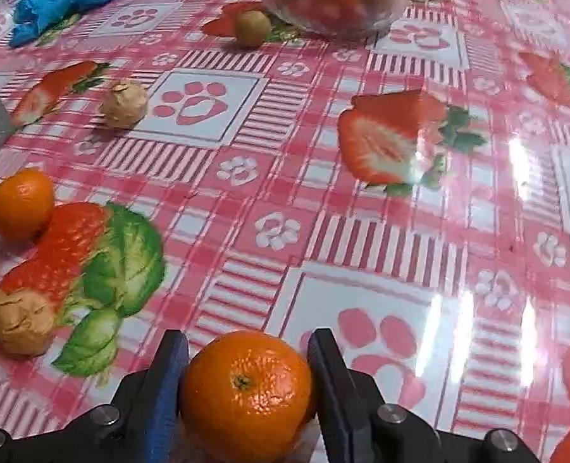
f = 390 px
Prompt: Estimate the distance from the camera to pixel [97, 20]. (in metres) A rough figure will do. Tell me briefly.
Response: Estimated at 0.32 meters.

Prompt: Does pixel [31, 250] sit beyond the 0.08 meters mark from the camera? Reply YES or NO.
Response: YES.

Prompt: which one is more distant pixel [441, 401] or pixel [237, 174]
Answer in a sentence.
Response: Pixel [237, 174] is farther.

